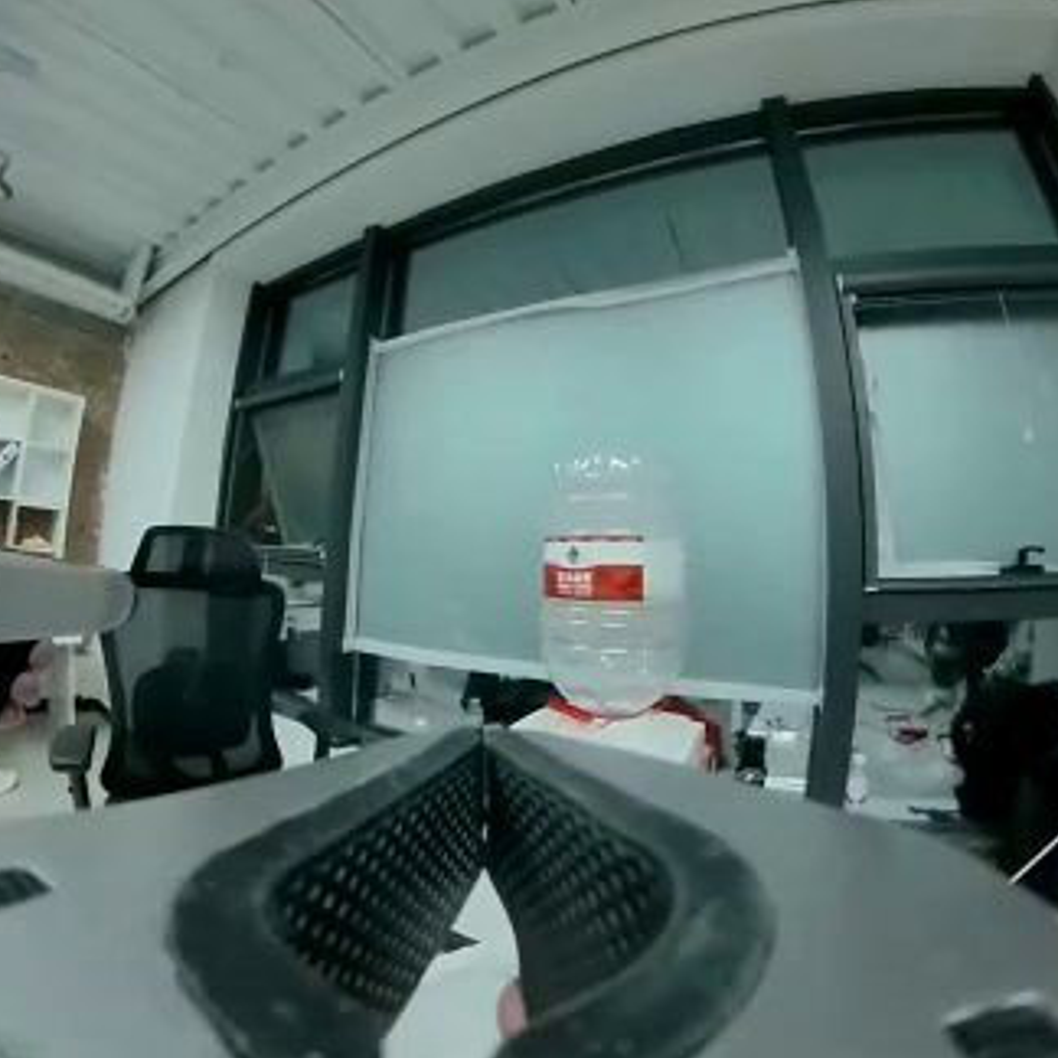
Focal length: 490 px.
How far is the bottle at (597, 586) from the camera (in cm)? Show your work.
Physical size: about 21.7 cm
Edge pixels: (543, 586), (684, 586)
Apparent size = 684 - 543 = 141 px
Depth = focal length * physical size / apparent size = 490 * 21.7 / 141 = 75.4 cm
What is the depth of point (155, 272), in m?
2.461
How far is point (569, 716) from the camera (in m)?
0.721
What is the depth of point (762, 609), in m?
1.134
